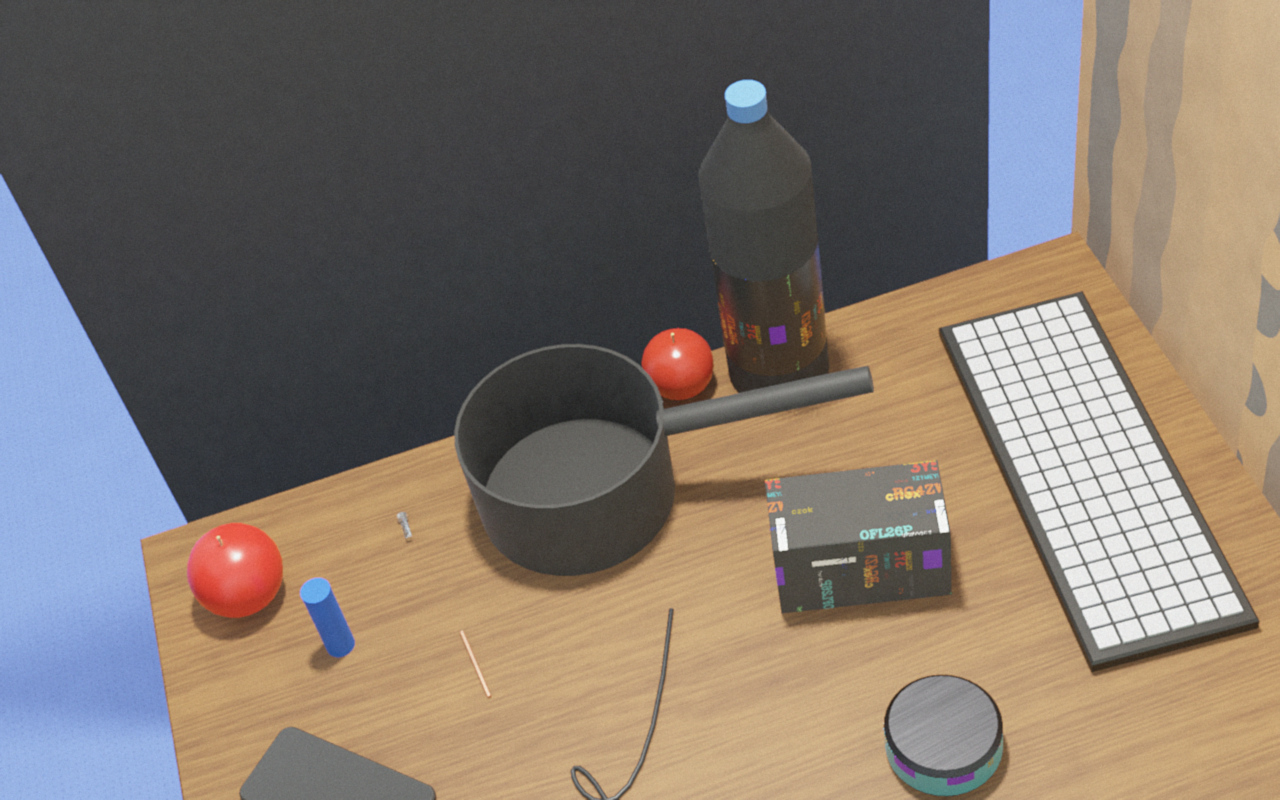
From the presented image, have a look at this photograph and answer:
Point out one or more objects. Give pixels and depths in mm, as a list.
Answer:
- box (860, 536): 1394 mm
- can (943, 735): 1333 mm

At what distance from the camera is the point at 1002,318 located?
5.267 feet

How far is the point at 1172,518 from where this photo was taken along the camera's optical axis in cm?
144.9

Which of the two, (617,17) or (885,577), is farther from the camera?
(617,17)

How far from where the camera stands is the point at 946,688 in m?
1.357

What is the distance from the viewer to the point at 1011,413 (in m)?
1.537

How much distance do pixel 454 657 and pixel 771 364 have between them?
0.356 meters

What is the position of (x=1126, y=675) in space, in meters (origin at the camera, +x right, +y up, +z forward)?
(0.361, -0.204, 1.384)

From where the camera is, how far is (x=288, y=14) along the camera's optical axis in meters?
1.550

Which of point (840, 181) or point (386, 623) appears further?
point (840, 181)

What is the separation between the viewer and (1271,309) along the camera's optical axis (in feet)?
4.434

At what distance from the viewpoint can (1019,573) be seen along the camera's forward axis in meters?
1.455

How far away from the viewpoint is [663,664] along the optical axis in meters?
1.440

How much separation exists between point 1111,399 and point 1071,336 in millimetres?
76

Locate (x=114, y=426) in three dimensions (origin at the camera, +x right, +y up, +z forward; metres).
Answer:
(-0.744, -0.038, 2.643)

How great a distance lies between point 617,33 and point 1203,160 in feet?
1.780

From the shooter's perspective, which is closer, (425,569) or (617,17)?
(425,569)

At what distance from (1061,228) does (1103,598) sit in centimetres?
131.5
